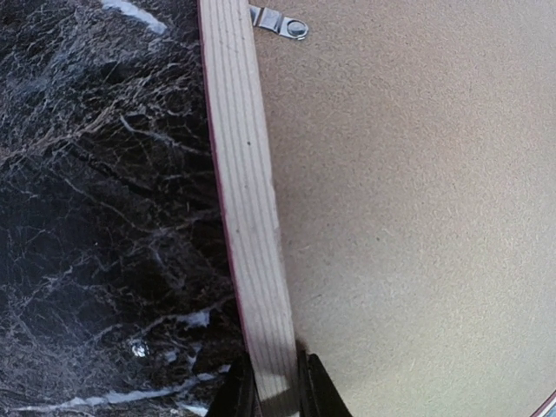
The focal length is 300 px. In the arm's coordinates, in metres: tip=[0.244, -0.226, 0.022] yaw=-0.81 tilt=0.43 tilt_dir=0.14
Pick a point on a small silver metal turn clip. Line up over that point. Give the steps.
Small silver metal turn clip: at (265, 17)
Where the gripper would land: (271, 356)
Gap right in the picture ≈ 0.001 m
Gap up in the picture ≈ 0.121 m
Picture right, in the arm's axes = (cos(yaw), sin(yaw)) = (cos(-0.81), sin(-0.81)) = (0.689, -0.724)
Picture up, in the arm's axes = (-sin(yaw), cos(yaw)) = (0.724, 0.689)
Move = gap right × picture right + gap up × picture up = 0.001 × (0.689, -0.724) + 0.121 × (0.724, 0.689) = (0.088, 0.083) m
New position = tip + move = (0.244, -0.226) + (0.088, 0.083) = (0.332, -0.143) m
Length of the move = √(0.088² + 0.083²) = 0.121 m
Lined up before moving (within 0.02 m)? 0.121 ≥ 0.02, so no
